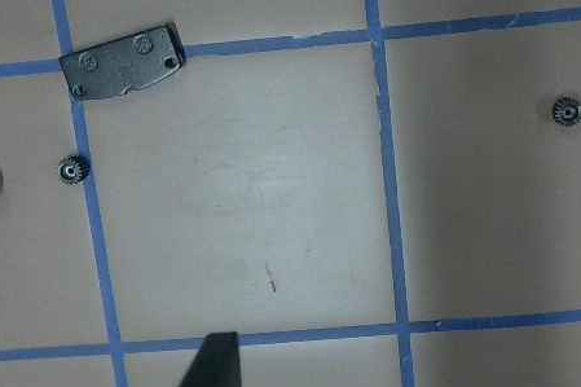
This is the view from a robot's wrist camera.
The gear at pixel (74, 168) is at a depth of 469 mm.
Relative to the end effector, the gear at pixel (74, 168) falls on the left.
